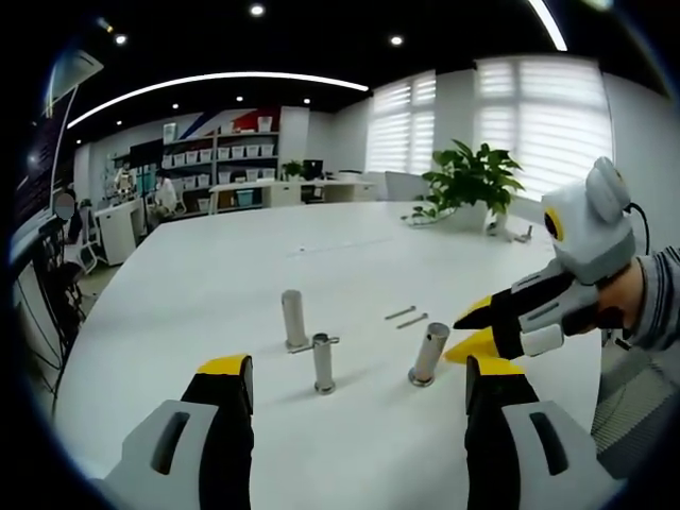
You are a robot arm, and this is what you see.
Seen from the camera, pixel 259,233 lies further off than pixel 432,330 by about four hundred forty-one millimetres.
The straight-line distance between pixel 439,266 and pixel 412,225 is three hundred fifty-six millimetres.
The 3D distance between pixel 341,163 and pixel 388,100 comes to one thousand eight hundred eighty-three millimetres.
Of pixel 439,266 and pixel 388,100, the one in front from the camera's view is pixel 439,266.
